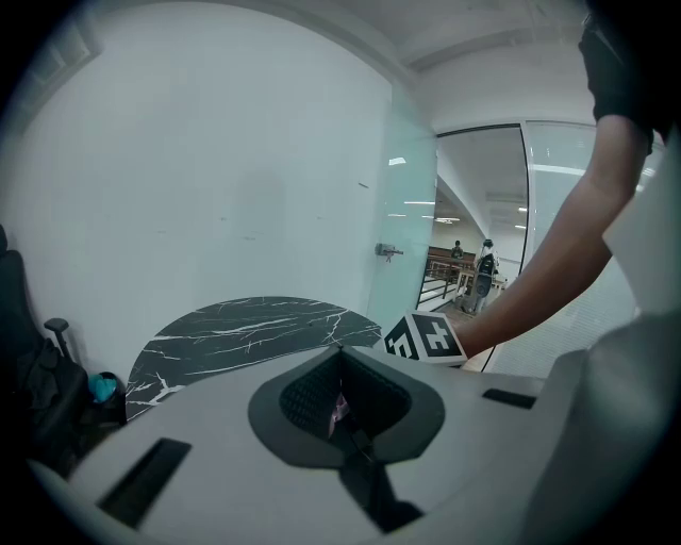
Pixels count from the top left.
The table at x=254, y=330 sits 0.490 meters from the camera.
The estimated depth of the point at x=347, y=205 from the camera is 0.934 meters.
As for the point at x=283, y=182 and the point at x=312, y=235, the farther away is the point at x=312, y=235.
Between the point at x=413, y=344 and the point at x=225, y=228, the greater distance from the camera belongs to the point at x=225, y=228.
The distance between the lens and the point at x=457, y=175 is 2.015 meters.
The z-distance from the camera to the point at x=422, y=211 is 1.351 meters.
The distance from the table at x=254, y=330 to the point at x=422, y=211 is 1.567 meters.
